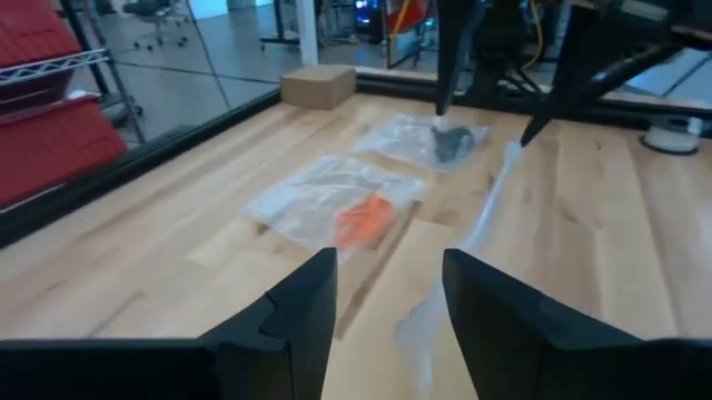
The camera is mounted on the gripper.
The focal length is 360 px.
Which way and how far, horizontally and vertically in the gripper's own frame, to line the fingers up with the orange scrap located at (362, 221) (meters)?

0.008 m to the left, 0.090 m down.

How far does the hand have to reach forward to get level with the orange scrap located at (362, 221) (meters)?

~0.249 m.

